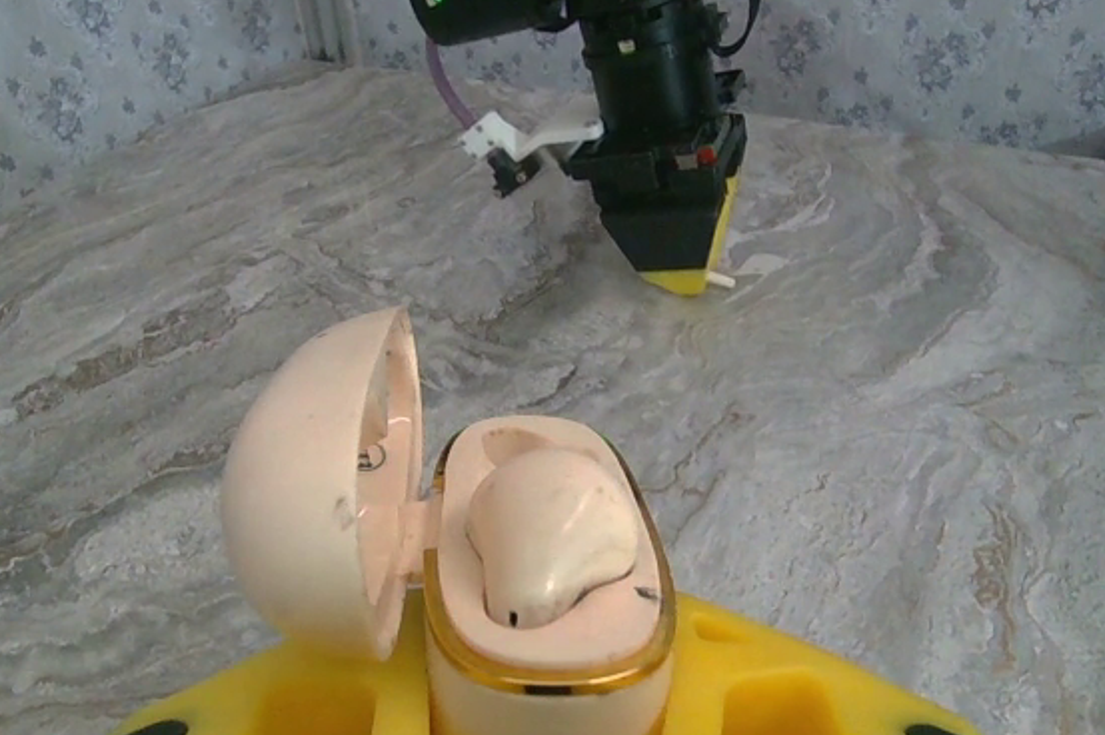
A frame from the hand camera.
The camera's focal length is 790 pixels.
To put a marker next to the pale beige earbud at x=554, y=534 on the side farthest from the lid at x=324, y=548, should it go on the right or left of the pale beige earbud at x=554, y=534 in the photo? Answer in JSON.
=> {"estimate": "right"}
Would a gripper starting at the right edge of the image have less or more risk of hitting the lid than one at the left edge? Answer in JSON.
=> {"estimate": "less"}
